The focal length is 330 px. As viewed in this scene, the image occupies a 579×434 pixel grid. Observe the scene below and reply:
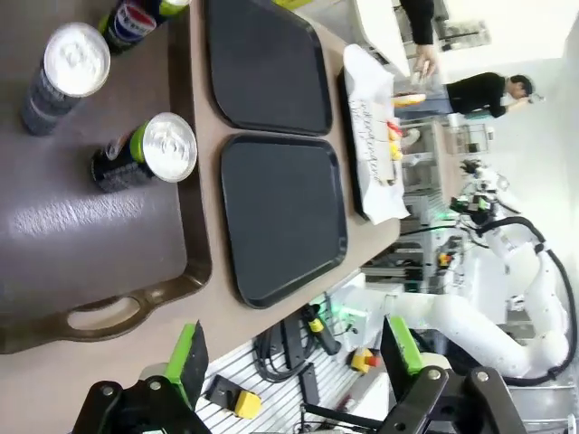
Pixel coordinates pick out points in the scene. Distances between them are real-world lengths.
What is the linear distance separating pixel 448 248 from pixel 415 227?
343 mm

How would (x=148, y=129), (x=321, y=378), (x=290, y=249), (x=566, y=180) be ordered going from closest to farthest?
(x=148, y=129)
(x=290, y=249)
(x=321, y=378)
(x=566, y=180)

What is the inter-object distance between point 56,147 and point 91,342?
18.9 centimetres

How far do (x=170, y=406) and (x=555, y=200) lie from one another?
3766 millimetres

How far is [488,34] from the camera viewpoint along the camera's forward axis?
2477 mm

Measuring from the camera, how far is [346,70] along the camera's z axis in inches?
25.78

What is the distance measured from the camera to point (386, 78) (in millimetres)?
849

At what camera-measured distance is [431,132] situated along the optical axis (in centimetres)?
198.3

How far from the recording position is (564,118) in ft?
7.740

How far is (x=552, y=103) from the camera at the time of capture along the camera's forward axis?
7.888ft

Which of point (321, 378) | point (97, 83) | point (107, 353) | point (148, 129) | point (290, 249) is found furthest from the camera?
point (321, 378)

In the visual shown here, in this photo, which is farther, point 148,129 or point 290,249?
point 290,249

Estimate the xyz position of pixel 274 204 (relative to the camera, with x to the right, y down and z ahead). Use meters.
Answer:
(-0.034, -0.047, 0.525)

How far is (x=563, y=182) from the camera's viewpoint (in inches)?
99.84

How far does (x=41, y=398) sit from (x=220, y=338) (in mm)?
253

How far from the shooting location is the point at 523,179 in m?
2.838

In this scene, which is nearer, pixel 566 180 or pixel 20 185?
pixel 20 185

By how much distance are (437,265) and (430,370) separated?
251.9cm

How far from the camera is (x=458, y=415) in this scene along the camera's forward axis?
0.083m

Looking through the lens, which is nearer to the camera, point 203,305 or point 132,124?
point 132,124

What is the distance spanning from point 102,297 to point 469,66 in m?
3.527

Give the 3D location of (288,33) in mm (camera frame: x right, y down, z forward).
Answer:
(-15, -395, 564)

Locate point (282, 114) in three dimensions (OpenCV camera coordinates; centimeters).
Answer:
(-2.3, -21.0, 54.8)
